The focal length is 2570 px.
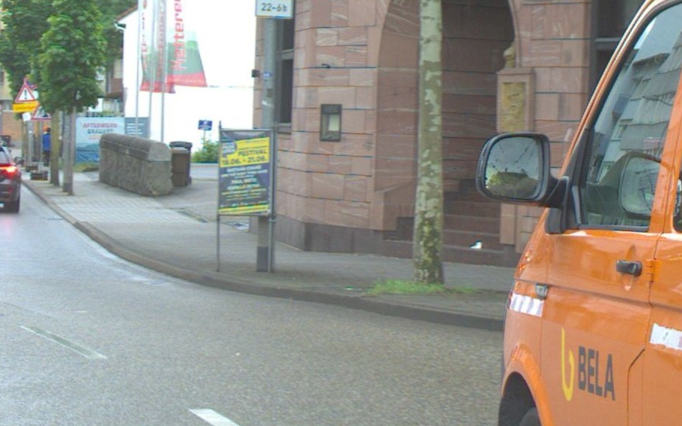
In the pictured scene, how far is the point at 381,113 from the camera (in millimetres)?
32428

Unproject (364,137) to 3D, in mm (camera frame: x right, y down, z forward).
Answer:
(303, -954, 32785)

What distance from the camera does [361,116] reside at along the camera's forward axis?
33004 millimetres

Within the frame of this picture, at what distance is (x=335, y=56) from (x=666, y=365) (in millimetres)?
27501

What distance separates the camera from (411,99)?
32051mm

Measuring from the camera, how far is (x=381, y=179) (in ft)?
106

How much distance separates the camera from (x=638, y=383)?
249 inches

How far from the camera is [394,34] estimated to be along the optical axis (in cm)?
3222

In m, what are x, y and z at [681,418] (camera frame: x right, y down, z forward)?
(0.77, 0.46, 5.89)

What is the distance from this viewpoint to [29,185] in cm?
5029

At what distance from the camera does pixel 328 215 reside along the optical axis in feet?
110

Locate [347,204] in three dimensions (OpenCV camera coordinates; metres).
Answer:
(0.08, -0.12, 33.14)

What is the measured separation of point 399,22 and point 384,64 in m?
0.61

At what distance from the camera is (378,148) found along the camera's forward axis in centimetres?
3254
